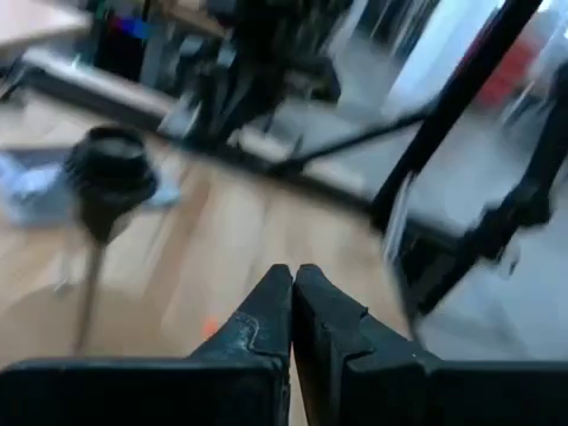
Which object lies further away from the lens, the surface at [557, 152] or the surface at [356, 51]?
the surface at [356, 51]
What's the camera's distance to the surface at [414, 237]?
30.5 inches
What is the depth value of the surface at [376, 144]?
27.3 inches
How far does the camera sit from the surface at [281, 321]?
2.8 inches
What's the depth to the surface at [25, 136]?
21.0 inches
Tell me if the surface at [425, 107] is beyond 40 inches from the camera. Yes or no?
no
